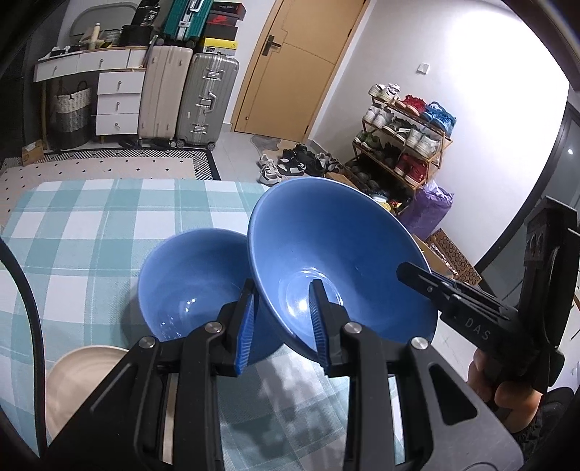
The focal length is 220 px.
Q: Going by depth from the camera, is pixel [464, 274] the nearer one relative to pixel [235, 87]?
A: Yes.
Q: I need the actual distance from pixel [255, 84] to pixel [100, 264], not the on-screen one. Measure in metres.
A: 2.64
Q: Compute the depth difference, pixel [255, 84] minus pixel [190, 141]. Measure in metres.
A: 0.35
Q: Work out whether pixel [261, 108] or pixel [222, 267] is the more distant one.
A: pixel [261, 108]
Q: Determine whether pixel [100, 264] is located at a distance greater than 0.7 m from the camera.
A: No.
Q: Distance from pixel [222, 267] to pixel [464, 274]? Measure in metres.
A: 1.95
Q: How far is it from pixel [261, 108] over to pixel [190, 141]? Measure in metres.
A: 1.10
